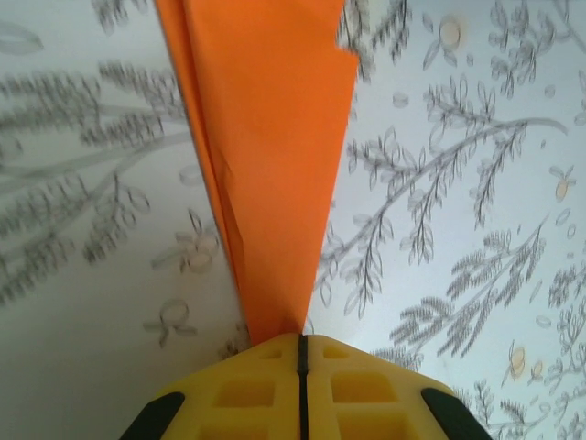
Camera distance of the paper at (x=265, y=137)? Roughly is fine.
0.08 m
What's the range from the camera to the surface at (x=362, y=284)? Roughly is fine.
0.10 m
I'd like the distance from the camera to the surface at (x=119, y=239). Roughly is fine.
0.07 m
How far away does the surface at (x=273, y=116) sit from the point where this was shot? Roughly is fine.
0.08 m
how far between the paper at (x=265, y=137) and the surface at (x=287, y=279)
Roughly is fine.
0.03 m
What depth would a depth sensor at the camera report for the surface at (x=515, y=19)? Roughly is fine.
0.12 m
